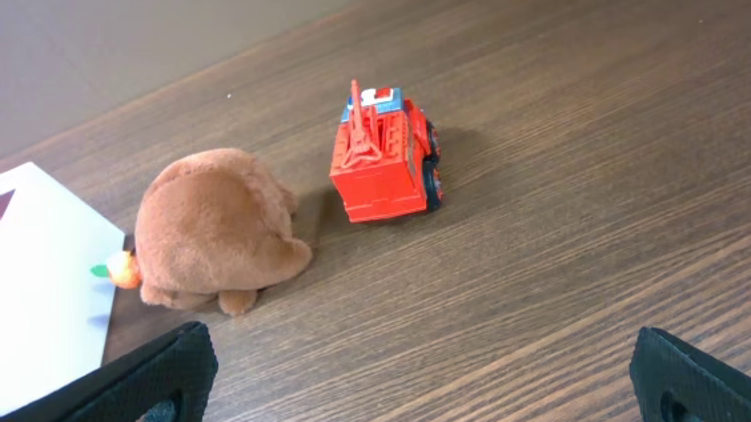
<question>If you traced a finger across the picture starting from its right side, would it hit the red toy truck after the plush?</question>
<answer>No.</answer>
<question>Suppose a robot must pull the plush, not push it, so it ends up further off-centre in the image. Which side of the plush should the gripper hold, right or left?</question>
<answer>Left.</answer>
